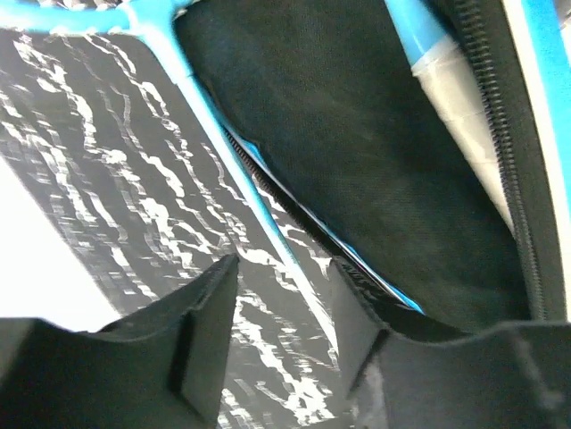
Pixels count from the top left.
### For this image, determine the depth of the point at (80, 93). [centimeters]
39.6 cm.

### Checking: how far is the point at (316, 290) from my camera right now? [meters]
0.311 m.

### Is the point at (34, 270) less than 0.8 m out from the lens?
Yes.

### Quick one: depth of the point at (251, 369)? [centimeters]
39.8 cm.

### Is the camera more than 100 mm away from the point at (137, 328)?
No.

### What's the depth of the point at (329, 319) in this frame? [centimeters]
31.3 cm.

